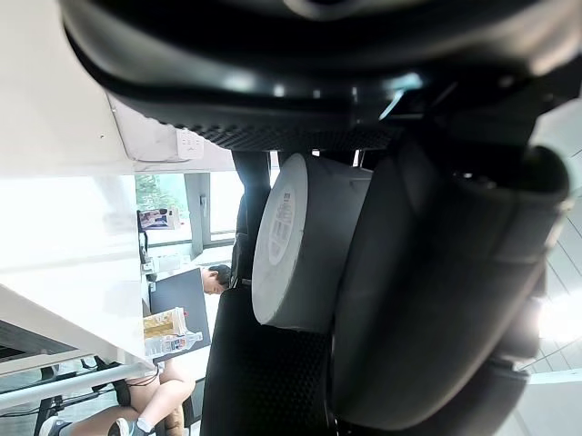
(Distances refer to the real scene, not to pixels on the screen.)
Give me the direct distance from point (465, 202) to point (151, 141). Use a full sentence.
The direct distance between point (465, 202) and point (151, 141) works out to 962 millimeters.
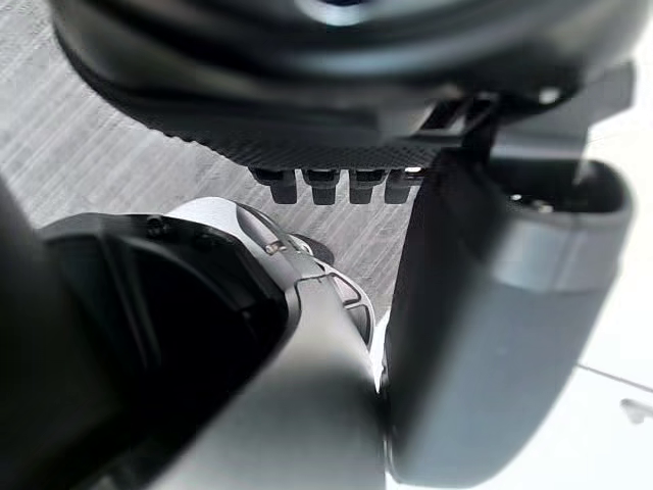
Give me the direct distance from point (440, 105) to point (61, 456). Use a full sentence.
The direct distance between point (440, 105) and point (61, 456) works out to 90 millimeters.
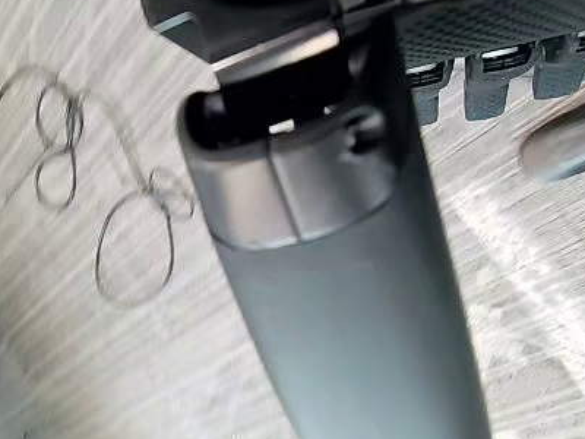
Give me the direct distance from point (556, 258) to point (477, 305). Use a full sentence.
The direct distance between point (556, 258) and point (477, 305) works out to 112 millimeters.
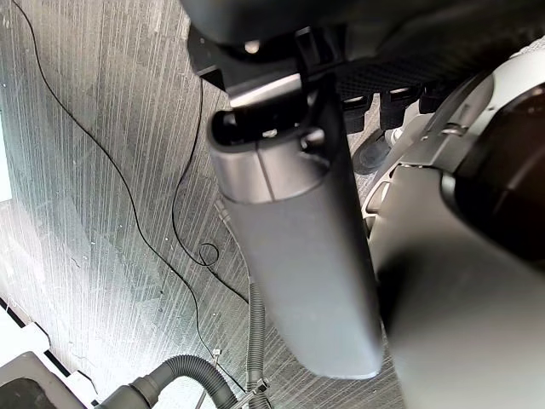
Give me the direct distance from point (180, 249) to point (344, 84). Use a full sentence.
The direct distance between point (180, 249) and point (344, 84) works out to 995 millimeters.
